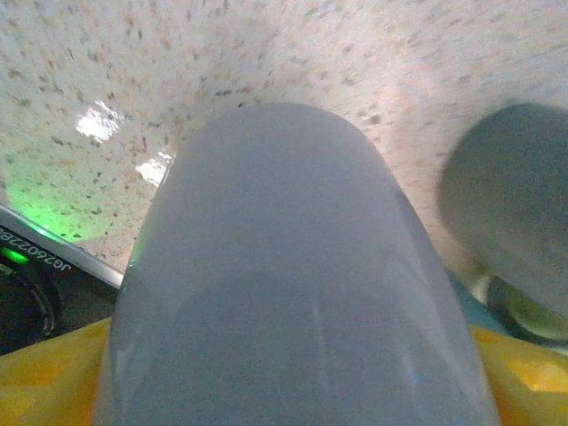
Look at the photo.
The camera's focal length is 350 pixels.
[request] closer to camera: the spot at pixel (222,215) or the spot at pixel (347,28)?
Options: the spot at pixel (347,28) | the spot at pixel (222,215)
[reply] the spot at pixel (222,215)
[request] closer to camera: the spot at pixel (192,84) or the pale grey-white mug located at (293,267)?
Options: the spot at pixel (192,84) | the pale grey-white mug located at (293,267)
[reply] the pale grey-white mug located at (293,267)
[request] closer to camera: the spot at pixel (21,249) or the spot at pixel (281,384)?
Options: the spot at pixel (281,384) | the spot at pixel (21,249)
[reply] the spot at pixel (281,384)
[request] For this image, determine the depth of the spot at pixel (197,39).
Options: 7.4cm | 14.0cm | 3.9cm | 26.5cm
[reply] 14.0cm
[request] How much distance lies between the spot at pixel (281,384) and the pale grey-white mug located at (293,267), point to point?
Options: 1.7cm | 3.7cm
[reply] 1.7cm
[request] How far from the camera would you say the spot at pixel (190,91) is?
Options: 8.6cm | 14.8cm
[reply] 14.8cm
